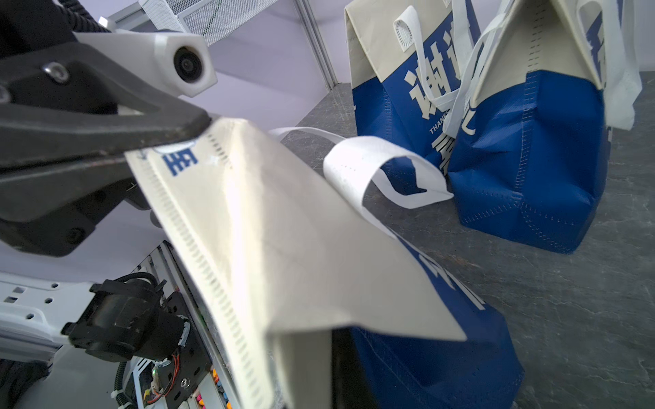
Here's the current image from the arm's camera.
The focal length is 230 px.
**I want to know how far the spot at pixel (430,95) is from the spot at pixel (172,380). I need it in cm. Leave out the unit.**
53.1

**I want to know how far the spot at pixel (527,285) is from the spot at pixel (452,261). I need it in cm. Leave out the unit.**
7.6

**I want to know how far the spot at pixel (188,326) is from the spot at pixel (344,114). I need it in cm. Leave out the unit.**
58.3

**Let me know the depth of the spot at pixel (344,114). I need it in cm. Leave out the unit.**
65.9

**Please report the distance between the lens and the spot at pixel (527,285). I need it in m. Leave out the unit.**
0.254

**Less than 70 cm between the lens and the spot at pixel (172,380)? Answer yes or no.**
yes

